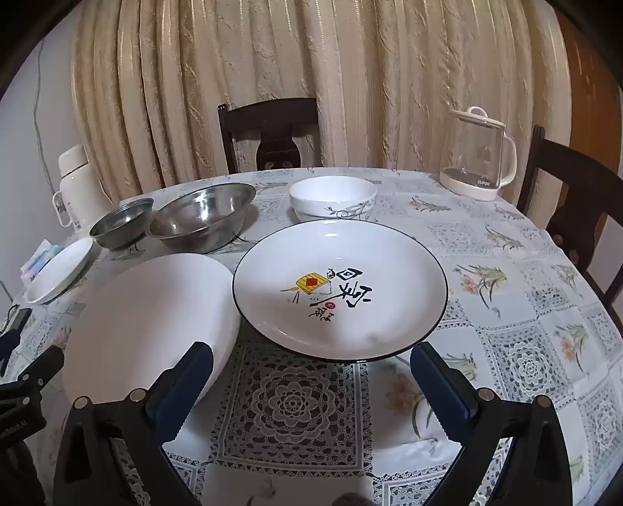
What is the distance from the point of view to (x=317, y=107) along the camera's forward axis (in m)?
0.587

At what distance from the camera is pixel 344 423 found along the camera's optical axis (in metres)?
0.128

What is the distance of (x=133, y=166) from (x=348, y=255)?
1026 millimetres

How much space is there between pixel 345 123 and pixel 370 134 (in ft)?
0.269

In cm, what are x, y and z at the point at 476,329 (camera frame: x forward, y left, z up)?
(17.0, -14.3, -4.9)

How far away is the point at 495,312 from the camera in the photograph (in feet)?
0.594

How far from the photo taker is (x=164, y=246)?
0.314 m

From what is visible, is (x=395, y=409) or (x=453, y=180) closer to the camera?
(x=395, y=409)

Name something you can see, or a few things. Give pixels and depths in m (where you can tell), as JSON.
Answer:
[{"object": "dark chair", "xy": [272, 132], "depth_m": 0.702}, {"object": "glass kettle", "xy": [479, 155]}, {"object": "white ceramic bowl", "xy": [333, 196]}, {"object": "curtain", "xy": [233, 58]}, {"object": "black-rimmed printed plate", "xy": [338, 283], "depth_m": 0.220}]

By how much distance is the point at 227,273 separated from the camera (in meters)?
0.208

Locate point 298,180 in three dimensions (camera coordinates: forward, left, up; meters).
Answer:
(0.491, 0.033, 0.203)

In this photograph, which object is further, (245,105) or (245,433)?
(245,105)

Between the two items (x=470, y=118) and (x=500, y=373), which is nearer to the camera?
(x=500, y=373)

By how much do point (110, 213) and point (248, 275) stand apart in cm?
40.5

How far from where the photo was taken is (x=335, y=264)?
0.802 feet

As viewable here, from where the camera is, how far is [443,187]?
0.446m

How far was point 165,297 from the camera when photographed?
21.7cm

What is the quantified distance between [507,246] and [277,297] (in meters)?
0.327
